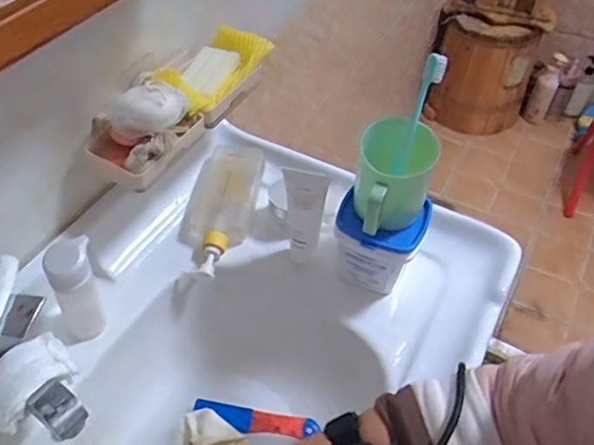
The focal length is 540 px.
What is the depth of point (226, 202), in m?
0.710
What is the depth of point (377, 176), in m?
0.534
